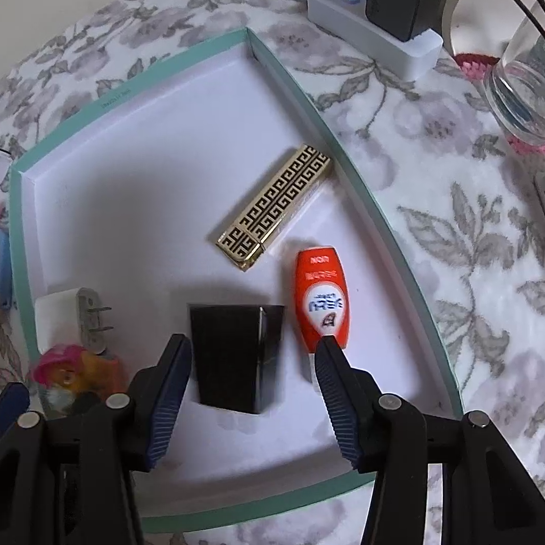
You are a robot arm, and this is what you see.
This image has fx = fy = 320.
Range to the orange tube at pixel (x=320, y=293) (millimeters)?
147 mm
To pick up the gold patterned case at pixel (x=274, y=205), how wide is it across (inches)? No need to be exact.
1 in
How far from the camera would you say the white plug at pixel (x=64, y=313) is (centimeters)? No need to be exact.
17 cm
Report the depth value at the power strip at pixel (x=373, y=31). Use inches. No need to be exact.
7 in
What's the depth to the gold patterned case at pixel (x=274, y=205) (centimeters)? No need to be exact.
17 cm
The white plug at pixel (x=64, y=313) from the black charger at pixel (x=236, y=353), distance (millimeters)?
111 mm
